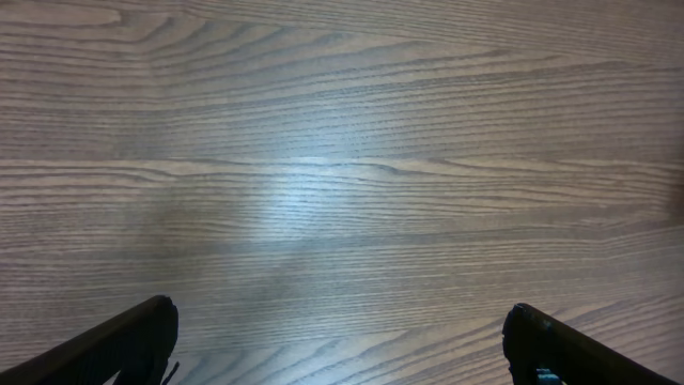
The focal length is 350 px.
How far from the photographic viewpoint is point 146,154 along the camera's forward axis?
0.920ft

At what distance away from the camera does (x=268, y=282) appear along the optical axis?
0.983 feet

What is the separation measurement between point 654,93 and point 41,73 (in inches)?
25.13

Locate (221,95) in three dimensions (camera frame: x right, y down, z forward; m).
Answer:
(-0.104, -0.084, 0.297)

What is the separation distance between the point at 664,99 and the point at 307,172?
0.458 metres

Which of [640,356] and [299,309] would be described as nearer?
[299,309]

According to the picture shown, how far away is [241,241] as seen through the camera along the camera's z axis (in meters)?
0.295

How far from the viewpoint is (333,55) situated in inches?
12.77

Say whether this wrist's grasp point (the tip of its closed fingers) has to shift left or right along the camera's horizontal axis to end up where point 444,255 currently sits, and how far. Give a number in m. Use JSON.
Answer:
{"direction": "right", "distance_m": 0.101}

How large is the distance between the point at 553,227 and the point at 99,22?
1.544 ft

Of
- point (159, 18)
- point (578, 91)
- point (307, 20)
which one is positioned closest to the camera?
point (159, 18)

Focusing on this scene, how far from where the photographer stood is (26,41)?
0.264 m

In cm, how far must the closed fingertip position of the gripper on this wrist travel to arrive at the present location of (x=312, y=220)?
21.8

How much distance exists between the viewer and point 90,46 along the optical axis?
27.4 cm

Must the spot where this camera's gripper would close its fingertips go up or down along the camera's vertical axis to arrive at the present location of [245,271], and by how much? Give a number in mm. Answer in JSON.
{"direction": "down", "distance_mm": 32}

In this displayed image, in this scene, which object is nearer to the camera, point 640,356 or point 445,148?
point 445,148

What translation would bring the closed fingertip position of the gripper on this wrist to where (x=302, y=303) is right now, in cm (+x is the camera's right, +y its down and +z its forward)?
(-3.4, 6.3, 21.1)

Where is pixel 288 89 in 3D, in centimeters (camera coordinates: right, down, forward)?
(-5.0, -9.3, 31.2)

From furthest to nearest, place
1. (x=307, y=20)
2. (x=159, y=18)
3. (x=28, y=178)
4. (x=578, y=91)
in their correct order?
(x=578, y=91), (x=307, y=20), (x=159, y=18), (x=28, y=178)

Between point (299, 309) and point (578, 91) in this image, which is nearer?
point (299, 309)

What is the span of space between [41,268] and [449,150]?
0.361 metres

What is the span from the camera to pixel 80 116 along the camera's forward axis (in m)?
0.270

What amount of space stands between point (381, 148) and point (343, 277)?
126 millimetres

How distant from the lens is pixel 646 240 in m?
0.410

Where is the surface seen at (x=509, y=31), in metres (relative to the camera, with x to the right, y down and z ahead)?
(0.181, -0.176, 0.375)

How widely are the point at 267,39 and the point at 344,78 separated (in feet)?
0.253

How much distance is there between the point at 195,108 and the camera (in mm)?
291
